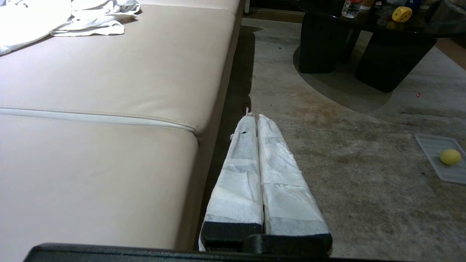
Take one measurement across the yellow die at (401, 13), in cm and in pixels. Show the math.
Physical size ≈ 6.8 cm
Edges: (393, 12), (410, 16)
Size in the image = √((410 - 393)² + (16 - 12)²) = 17 px
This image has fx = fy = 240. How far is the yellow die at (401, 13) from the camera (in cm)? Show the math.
Depth = focal length × physical size / size in the image = 240 × 6.8 / 17 = 96.0 cm
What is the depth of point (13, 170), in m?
0.354
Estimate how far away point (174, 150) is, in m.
0.405
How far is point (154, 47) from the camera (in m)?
0.669
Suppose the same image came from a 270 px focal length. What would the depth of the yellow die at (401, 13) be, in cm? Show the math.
Depth = focal length × physical size / size in the image = 270 × 6.8 / 17 = 108.0 cm
